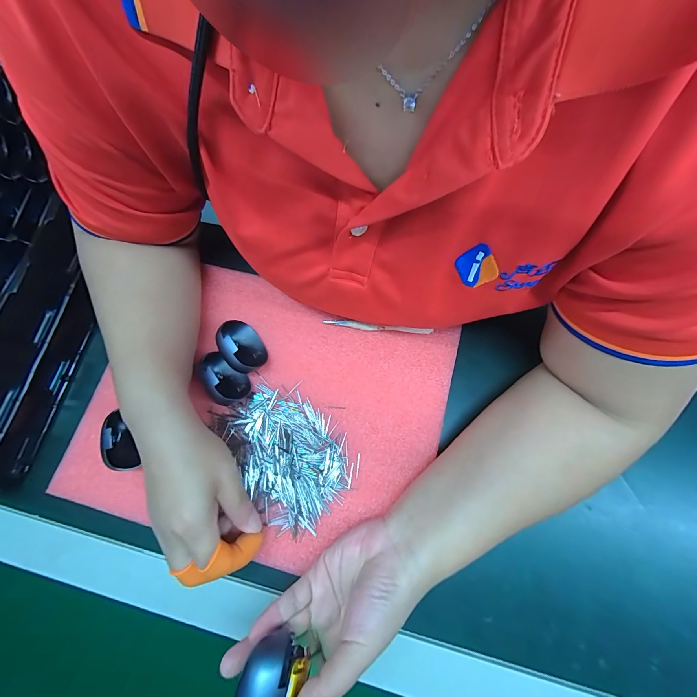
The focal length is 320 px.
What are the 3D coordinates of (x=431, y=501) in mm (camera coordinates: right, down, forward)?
(65, 120, 247)

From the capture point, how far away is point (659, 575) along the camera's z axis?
271mm

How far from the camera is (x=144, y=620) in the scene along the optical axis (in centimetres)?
120.2

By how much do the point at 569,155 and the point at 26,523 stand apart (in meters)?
0.507

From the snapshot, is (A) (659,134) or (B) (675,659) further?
(B) (675,659)

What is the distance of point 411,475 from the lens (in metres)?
0.289

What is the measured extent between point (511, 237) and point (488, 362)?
0.169 m

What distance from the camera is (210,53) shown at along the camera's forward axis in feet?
0.468

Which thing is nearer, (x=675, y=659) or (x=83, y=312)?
(x=675, y=659)

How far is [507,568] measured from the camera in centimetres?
27.5

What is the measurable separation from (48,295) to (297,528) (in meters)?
0.327

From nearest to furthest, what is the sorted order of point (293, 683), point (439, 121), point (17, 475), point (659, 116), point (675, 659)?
1. point (659, 116)
2. point (439, 121)
3. point (293, 683)
4. point (675, 659)
5. point (17, 475)

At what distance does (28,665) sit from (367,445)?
1.392m

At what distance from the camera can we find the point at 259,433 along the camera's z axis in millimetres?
303

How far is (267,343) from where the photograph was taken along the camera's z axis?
329 mm

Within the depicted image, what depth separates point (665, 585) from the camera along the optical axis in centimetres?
26.9

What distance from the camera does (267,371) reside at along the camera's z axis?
322mm

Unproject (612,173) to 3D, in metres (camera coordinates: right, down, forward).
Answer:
(0.113, -0.075, 0.135)

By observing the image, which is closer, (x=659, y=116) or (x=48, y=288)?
(x=659, y=116)

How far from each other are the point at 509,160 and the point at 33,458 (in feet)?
1.540

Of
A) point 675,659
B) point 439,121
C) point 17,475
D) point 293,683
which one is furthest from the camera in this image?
point 17,475

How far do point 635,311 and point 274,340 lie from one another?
0.284 metres

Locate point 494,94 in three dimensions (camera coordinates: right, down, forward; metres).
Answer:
(0.062, -0.108, 0.134)
